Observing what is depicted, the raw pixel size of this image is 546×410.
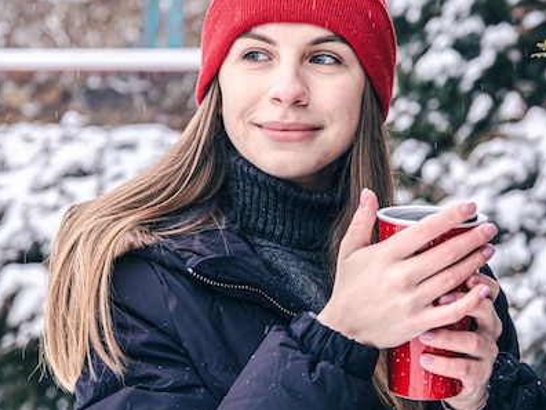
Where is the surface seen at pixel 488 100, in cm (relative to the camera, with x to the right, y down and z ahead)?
(110, -53, 459)

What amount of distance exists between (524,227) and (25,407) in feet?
7.80

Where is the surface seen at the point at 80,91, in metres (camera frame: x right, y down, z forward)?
(-1.36, -0.80, 6.39)

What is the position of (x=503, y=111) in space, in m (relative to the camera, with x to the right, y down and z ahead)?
(1.16, -0.47, 4.53)

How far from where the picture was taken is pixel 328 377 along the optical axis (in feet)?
4.15

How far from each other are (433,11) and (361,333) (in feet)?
12.8

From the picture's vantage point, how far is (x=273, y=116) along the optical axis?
1.56 m

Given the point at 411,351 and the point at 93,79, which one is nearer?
the point at 411,351

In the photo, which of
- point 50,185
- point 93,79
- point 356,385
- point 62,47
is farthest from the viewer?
point 62,47

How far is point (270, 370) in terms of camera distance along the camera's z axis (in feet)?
4.24

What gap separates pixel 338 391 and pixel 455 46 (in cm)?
376

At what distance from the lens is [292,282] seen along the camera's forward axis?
5.38 ft

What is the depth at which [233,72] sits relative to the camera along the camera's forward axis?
5.37ft

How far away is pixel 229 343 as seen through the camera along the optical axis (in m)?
1.46

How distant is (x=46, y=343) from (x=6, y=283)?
2578 millimetres

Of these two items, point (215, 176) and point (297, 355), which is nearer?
point (297, 355)

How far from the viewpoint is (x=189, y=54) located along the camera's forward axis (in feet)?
21.5

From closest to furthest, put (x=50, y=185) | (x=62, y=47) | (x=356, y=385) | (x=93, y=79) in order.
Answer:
(x=356, y=385) → (x=50, y=185) → (x=93, y=79) → (x=62, y=47)

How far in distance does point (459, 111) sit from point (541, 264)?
4.29ft

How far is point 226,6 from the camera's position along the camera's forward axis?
1721 mm

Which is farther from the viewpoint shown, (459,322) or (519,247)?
(519,247)

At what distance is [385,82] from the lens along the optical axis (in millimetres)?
1777

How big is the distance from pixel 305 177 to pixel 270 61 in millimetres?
243
